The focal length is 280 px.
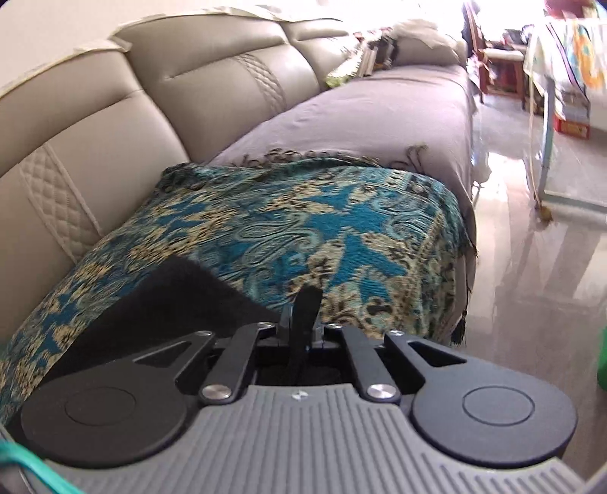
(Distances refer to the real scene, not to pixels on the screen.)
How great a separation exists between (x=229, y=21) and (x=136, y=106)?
17.72 inches

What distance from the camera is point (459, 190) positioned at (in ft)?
1.086

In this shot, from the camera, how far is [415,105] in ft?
1.665

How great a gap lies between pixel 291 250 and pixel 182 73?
2.092ft

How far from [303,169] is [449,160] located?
0.208m

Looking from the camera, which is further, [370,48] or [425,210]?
[370,48]

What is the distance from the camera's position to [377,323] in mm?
170

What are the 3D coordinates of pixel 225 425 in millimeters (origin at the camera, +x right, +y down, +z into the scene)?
(-14, 36, 44)

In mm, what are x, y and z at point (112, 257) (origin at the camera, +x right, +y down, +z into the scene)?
(-240, 24, 303)

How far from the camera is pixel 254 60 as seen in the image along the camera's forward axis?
0.730m

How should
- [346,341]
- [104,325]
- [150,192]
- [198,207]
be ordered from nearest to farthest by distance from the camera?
[346,341]
[104,325]
[198,207]
[150,192]

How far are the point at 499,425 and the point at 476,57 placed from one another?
6.479 ft

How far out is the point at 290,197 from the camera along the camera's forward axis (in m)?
0.310

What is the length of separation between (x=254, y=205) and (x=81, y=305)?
0.233 m

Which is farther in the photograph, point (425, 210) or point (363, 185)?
point (363, 185)

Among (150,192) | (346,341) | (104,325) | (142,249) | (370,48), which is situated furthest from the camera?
(370,48)

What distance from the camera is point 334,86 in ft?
3.102

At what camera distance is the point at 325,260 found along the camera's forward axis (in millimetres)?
217

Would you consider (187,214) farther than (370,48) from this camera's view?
No

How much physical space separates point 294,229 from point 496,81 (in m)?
2.065

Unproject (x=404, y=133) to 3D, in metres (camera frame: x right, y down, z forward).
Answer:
(0.168, -0.167, 0.406)

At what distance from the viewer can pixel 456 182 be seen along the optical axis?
332 millimetres

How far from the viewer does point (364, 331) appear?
0.167 meters
